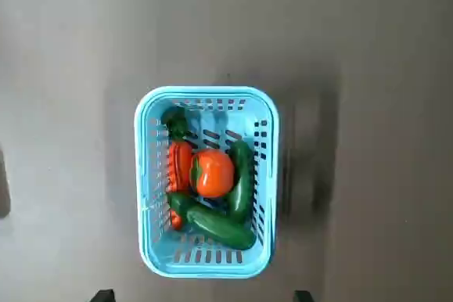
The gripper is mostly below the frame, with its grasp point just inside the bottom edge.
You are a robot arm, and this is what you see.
sensor-to-tomato located at 210,173 distance:
19.6in
Image-frame vertical shift to point the jaws at the tomato located at 210,173:
up
